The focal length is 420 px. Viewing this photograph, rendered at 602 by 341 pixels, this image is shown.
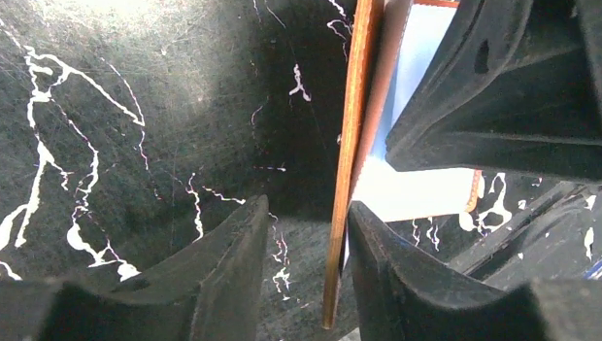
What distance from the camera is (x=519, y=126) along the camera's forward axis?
0.127 metres

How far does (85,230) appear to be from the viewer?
15.3 centimetres

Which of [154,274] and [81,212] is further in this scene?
[81,212]

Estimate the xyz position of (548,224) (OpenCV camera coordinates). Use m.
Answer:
(0.168, 0.037, 0.280)

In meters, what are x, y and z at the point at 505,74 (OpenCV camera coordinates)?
(0.057, -0.027, 0.115)

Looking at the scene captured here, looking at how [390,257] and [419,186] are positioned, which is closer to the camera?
[390,257]

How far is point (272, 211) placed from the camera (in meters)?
0.183

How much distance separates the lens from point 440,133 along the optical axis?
0.478 ft

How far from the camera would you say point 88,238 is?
0.154 m

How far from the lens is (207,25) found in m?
0.151

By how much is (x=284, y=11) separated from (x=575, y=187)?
0.242 metres

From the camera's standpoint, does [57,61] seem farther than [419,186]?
No

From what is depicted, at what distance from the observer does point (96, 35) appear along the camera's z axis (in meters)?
0.138

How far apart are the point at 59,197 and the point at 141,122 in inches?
1.48

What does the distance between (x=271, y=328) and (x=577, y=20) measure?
0.566ft

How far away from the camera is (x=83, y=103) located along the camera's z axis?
0.464ft

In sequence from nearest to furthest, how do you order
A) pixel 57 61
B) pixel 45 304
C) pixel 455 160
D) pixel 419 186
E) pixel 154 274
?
pixel 45 304, pixel 154 274, pixel 57 61, pixel 455 160, pixel 419 186

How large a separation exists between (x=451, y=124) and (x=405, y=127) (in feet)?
0.059

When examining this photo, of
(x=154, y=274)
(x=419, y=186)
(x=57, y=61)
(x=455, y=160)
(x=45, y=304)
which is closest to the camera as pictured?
(x=45, y=304)

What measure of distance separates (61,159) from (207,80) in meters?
0.057

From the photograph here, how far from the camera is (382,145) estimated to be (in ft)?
0.609

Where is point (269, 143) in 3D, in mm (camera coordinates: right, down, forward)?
(-13, -11, 174)

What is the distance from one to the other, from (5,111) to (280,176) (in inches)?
3.91
